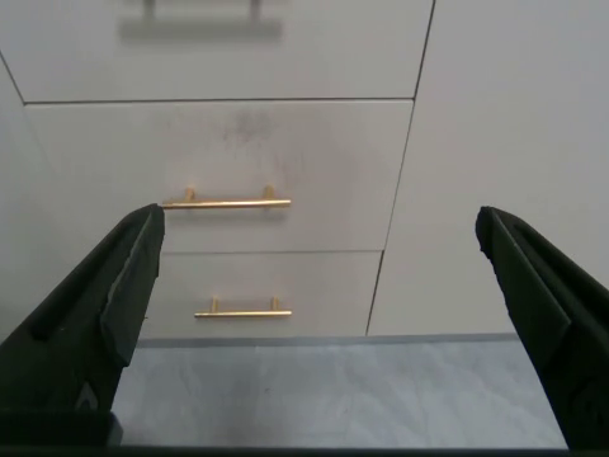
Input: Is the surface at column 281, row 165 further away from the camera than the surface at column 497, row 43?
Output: Yes
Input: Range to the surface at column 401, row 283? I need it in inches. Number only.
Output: 23.8
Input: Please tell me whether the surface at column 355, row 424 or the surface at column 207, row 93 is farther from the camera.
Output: surface at column 355, row 424
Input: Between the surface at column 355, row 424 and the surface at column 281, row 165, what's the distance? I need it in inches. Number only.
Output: 18.3
